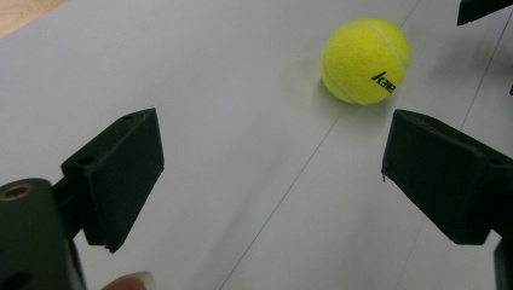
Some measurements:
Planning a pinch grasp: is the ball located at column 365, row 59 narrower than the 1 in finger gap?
No
